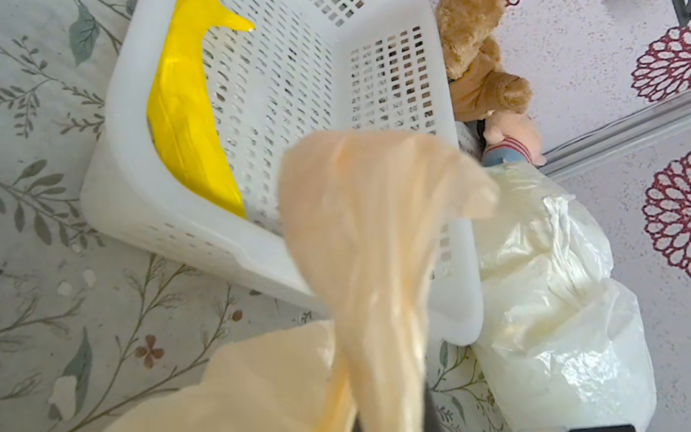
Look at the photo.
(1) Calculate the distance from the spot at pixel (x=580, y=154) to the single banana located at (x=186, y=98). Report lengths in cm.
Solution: 81.6 cm.
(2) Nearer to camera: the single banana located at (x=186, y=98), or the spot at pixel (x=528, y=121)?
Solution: The single banana located at (x=186, y=98).
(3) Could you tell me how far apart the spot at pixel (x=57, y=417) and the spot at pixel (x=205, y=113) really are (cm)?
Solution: 14.3 cm.
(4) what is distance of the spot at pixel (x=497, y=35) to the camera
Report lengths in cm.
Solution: 66.4 cm.
